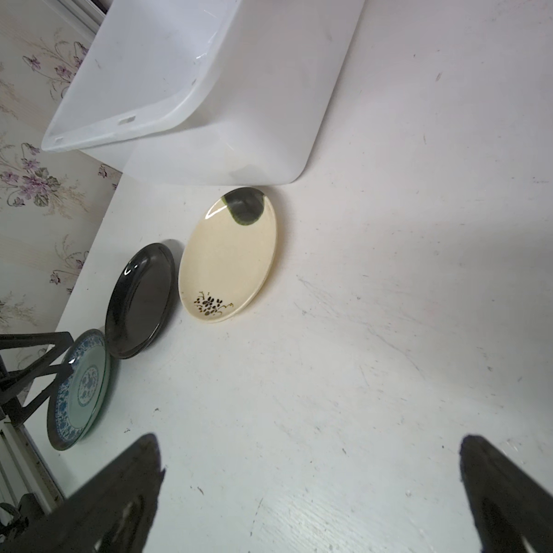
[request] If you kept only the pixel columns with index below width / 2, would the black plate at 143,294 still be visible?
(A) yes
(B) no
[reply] A
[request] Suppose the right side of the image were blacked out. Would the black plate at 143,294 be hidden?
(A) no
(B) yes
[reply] A
